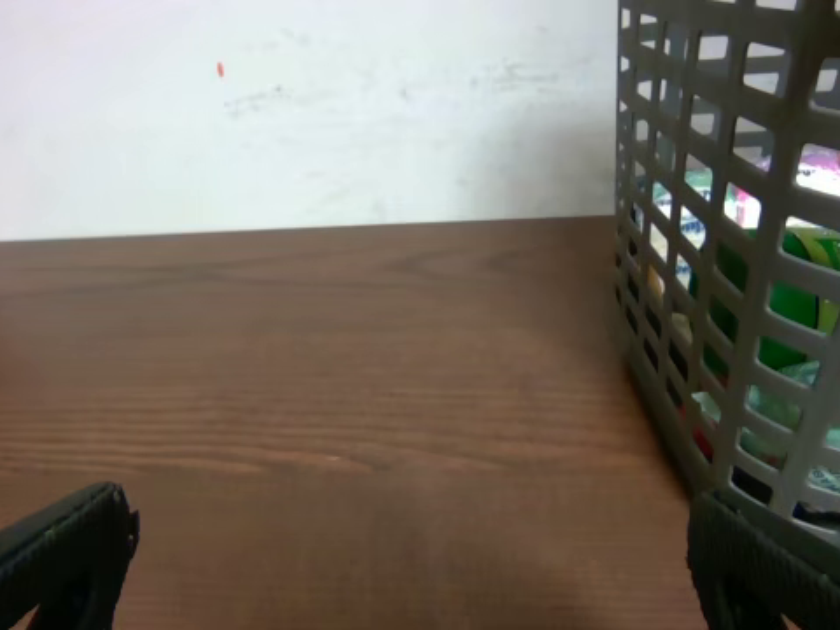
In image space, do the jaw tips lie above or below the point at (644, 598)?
above
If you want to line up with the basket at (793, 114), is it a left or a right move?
right
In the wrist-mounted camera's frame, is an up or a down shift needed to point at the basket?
up
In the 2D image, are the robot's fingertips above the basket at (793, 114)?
no
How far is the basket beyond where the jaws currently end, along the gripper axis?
roughly 9.7 centimetres
